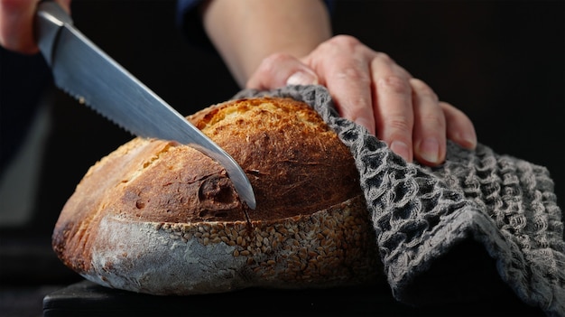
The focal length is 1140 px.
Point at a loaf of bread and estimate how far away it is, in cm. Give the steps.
Pixel: (207, 217)
Opposite edges: (55, 228), (361, 195)
Span in the image = √((361 - 55)² + (228 - 195)²) = 308 px
Actual span ≈ 22.0 cm
Depth = focal length × actual span / span in the image = 1140 × 22.0 / 308 = 81.4 cm
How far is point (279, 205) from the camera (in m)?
0.801
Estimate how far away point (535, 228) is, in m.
0.826
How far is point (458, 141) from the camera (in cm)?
93.2
